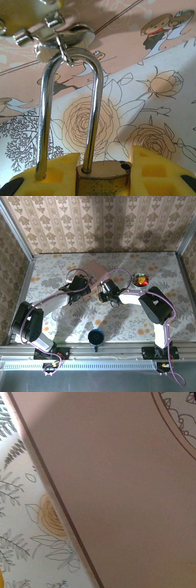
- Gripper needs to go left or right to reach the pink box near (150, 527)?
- right
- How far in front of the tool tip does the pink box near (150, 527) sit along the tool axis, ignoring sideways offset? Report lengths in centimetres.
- approx. 1.8 cm
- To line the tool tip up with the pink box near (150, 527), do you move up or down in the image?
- up
